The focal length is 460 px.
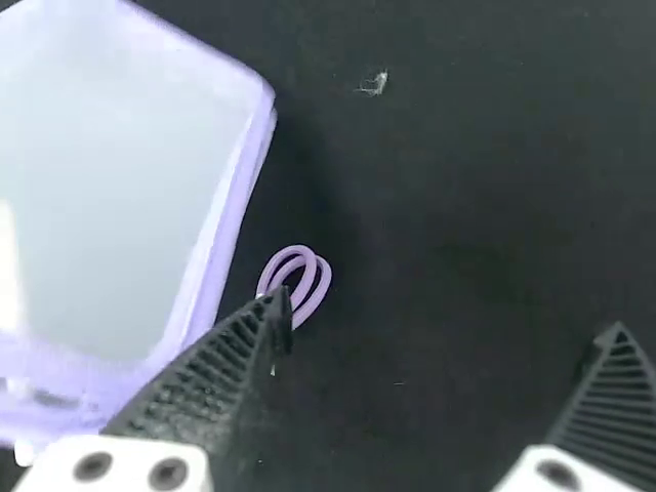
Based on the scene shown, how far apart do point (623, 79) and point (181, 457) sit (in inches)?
13.72

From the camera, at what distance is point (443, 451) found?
245 millimetres

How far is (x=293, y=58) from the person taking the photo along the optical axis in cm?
30.4

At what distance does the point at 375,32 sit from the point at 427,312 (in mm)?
187

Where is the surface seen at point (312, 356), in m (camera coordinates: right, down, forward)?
(-0.005, 0.063, 0.256)

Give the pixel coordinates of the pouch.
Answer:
(113,205)

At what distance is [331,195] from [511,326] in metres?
0.127

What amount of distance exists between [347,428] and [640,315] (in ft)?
0.582

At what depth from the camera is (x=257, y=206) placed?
10.92 inches

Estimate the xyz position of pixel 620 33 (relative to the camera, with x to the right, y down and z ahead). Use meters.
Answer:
(0.202, -0.141, 0.315)

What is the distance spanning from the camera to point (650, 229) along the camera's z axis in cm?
27.8

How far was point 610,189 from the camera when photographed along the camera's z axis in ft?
0.934

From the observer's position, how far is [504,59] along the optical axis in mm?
307

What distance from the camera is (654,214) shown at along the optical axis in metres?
0.280

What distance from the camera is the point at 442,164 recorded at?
0.287 metres
